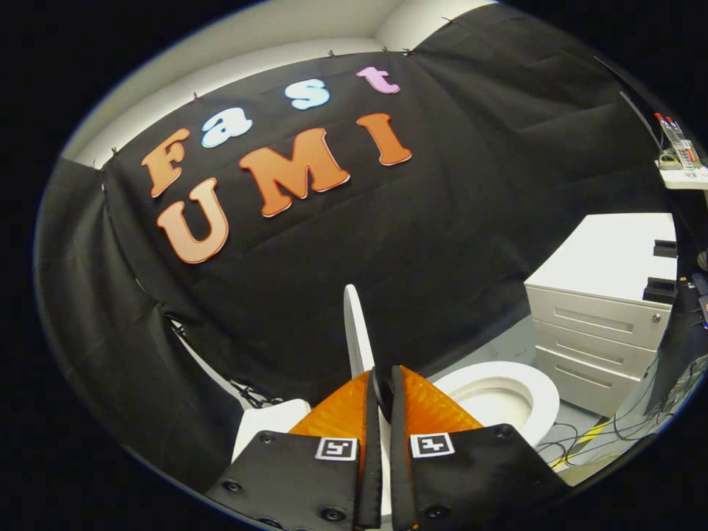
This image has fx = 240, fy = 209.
distance camera the surface at <194, 238> 88.7 cm or so.
Depth estimate for the surface at <487, 223>, please. The depth is 105.0 cm.
I want to know how far the surface at <194, 238> is from the surface at <322, 307>. Straight line: 67.6 cm.
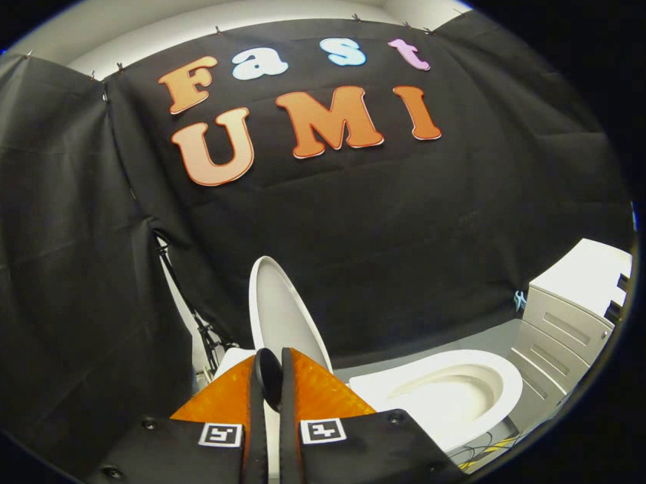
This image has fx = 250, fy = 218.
distance camera the surface at <164, 172> 96.1 cm or so.
Depth estimate for the surface at <370, 351>, please. The depth is 124.8 cm.
I want to know how far the surface at <194, 125> is from the surface at <164, 172>. Straight line: 29.6 cm.
